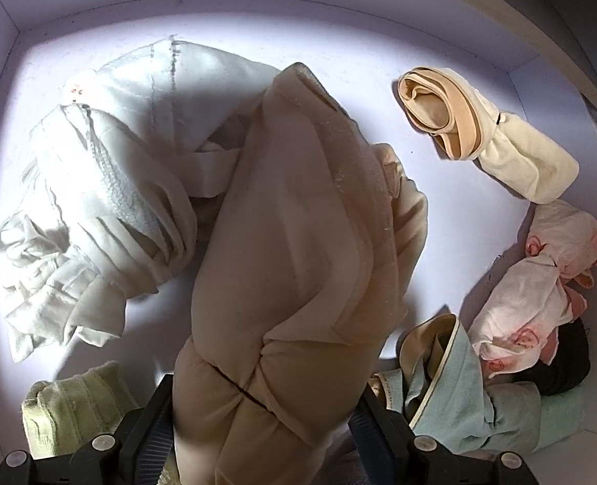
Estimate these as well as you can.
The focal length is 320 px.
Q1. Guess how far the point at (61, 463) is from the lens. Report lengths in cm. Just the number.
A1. 5.0

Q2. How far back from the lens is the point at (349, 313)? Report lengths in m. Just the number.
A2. 0.086

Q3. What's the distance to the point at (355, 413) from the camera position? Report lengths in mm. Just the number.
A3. 92

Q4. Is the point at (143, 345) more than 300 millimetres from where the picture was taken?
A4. No

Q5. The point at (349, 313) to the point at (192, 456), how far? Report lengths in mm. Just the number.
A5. 70

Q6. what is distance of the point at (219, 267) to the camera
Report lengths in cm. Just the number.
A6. 9.5

